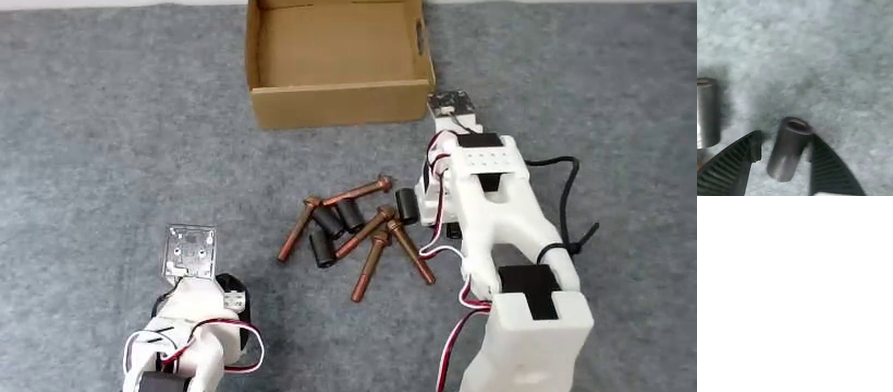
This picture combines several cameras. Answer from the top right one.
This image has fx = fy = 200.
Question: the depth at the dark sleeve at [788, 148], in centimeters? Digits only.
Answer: 10.8

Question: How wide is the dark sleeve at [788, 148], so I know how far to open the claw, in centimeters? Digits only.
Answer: 1.6

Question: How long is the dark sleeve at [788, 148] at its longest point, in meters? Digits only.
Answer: 0.038

